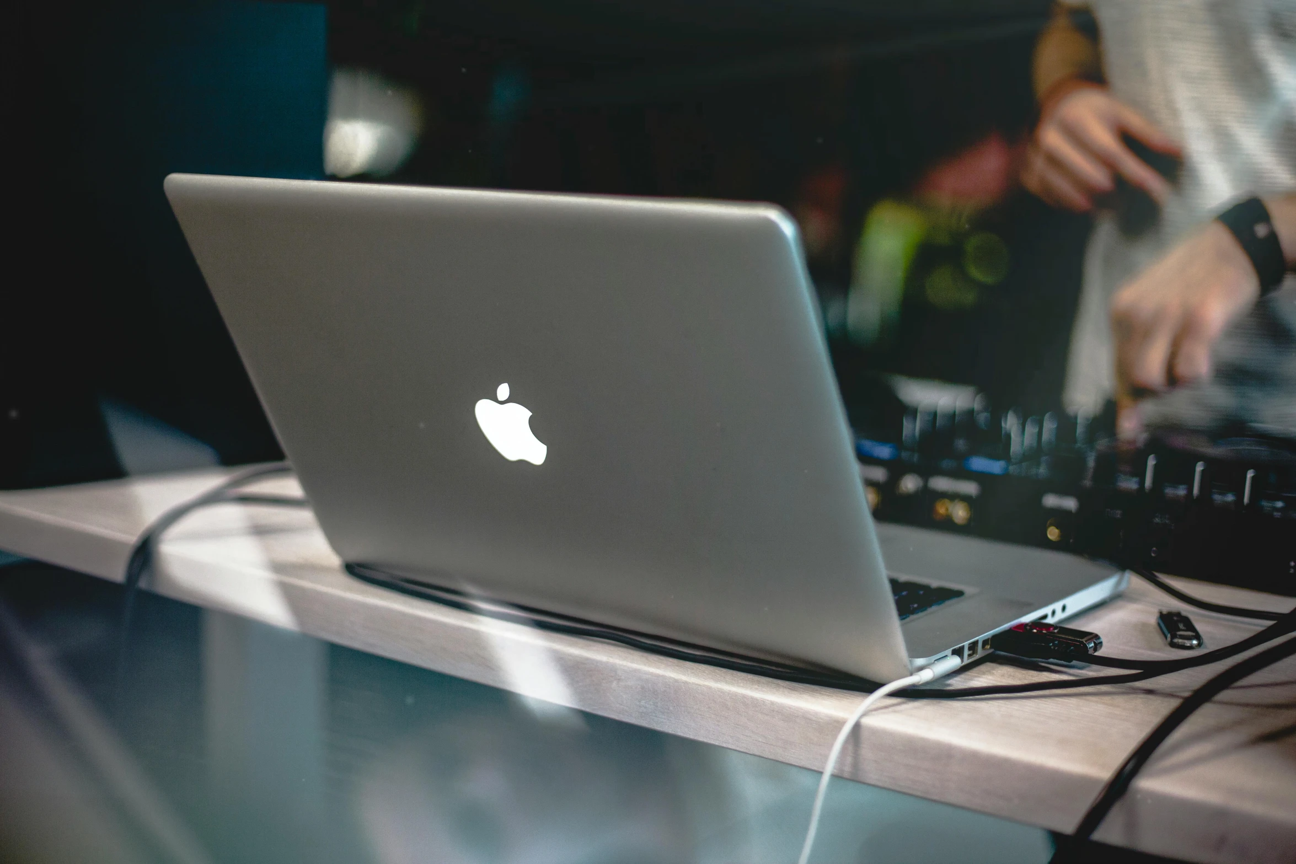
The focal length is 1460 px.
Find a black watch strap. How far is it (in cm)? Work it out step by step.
Position in the image: (1257, 240)
Endpoints: (1239, 202), (1278, 285)
Span in pixels = sqrt((1278 - 1239)^2 + (285 - 202)^2) = 92 px
True span ≈ 5.8 cm
Distance from the camera = focal length * true span / span in pixels = 1460 * 5.8 / 92 = 92.0 cm
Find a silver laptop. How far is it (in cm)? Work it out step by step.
Position in the image: (594, 414)
Endpoints: (166, 188), (1067, 616)
Span in pixels = sqrt((1067 - 166)^2 + (616 - 188)^2) = 997 px
True span ≈ 43.3 cm
Distance from the camera = focal length * true span / span in pixels = 1460 * 43.3 / 997 = 63.4 cm
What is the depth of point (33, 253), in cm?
89.3
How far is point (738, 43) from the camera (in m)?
1.08
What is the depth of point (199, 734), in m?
0.91
